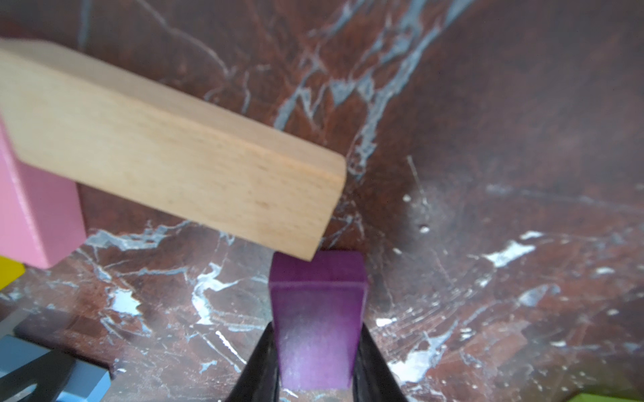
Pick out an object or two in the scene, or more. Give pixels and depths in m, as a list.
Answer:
- purple block (317, 296): 0.066 m

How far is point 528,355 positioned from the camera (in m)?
0.09

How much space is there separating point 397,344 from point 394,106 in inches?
3.74

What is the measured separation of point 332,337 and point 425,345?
0.05 meters

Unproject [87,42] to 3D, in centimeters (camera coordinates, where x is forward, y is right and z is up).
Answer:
(5.3, -5.4, 3.5)

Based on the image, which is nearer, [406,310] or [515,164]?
[515,164]

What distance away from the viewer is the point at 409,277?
80 mm

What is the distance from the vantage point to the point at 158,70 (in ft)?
0.18

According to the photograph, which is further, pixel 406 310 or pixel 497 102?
pixel 406 310

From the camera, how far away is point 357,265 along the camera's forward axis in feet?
0.23

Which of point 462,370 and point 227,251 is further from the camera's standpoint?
point 462,370

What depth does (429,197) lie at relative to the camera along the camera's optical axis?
0.06 meters

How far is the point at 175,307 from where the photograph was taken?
4.11 inches

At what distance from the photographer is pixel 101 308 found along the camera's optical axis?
0.11 m

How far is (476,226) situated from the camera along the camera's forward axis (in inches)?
2.62

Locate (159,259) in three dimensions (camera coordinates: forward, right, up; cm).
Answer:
(8.9, -6.1, -2.1)

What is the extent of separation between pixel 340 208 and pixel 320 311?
0.098 feet
